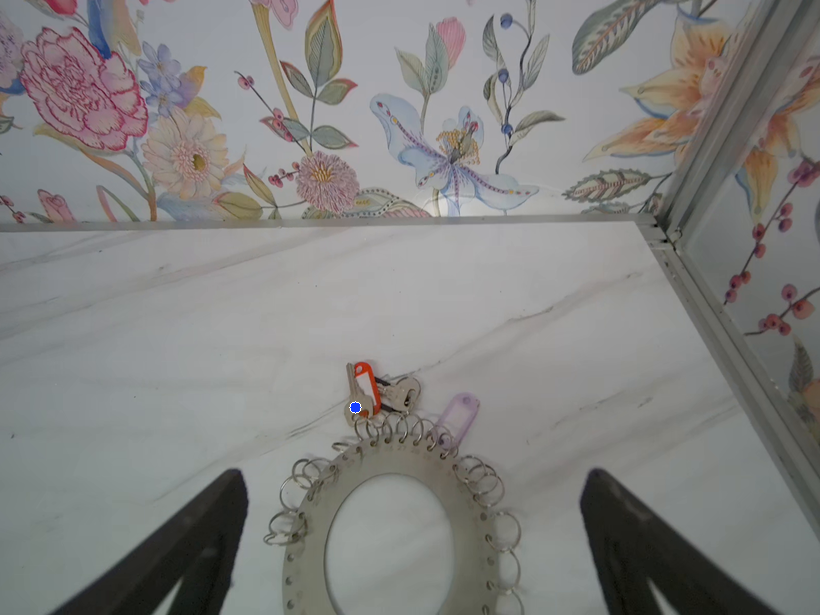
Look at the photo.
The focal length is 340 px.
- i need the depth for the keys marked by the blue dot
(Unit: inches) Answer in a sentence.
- The depth of the keys marked by the blue dot is 11.6 inches.
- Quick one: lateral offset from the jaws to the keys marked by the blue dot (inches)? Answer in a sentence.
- The side-to-side move that centers the gripper on the keys marked by the blue dot is 1.8 inches left.
